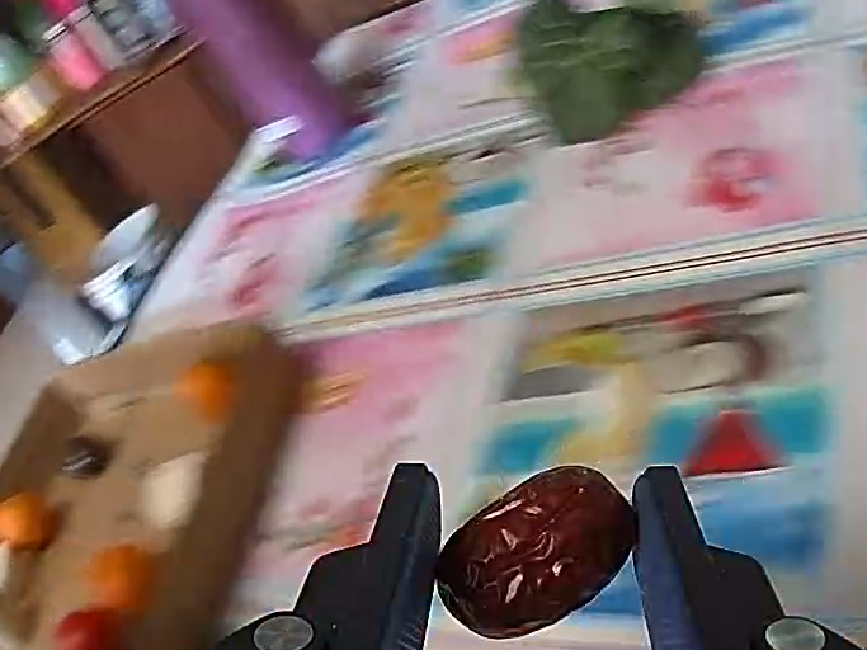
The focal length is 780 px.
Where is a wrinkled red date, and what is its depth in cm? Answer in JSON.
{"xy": [550, 545], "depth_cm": 11.2}
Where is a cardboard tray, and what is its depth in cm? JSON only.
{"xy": [119, 395], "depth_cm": 40.8}
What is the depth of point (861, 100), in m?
0.314
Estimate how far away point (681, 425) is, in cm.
24.4
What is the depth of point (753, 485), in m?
0.216
